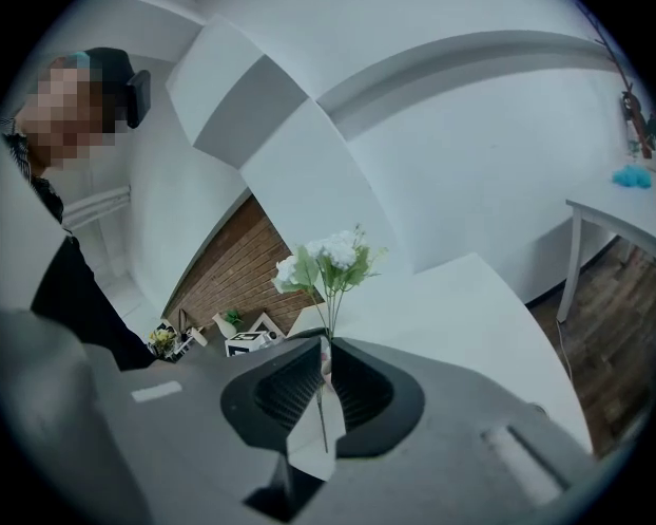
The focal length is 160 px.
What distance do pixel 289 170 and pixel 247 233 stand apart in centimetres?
59.5

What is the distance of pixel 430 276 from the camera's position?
1.649 feet

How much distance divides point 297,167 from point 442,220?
0.634 m

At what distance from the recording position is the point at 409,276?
57.0 centimetres

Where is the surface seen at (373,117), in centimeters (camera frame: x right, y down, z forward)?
(18.6, -58.3, 49.2)

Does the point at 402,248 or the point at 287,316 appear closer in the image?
the point at 402,248

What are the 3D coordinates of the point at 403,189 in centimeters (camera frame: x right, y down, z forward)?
(31.7, -30.5, 59.4)

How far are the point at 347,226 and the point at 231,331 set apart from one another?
1.102 metres

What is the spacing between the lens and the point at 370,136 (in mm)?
533

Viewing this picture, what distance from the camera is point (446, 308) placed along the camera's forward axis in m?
0.372

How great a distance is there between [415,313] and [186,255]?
1583mm

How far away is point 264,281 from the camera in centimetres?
110.2

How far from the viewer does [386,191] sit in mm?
618

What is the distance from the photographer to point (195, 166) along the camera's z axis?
0.660 meters

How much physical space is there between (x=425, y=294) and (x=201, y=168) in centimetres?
119.9

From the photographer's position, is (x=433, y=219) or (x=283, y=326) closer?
(x=433, y=219)

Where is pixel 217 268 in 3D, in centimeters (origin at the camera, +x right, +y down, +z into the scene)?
(-95.3, 5.9, 121.5)

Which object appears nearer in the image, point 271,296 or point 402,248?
point 402,248

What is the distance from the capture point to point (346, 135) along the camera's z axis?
55.3 cm

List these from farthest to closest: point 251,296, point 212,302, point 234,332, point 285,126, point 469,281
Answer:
point 212,302
point 251,296
point 234,332
point 285,126
point 469,281

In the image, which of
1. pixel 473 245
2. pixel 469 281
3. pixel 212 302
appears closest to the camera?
pixel 469 281

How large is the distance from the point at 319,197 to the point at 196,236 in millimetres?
956

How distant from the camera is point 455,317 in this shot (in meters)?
0.336
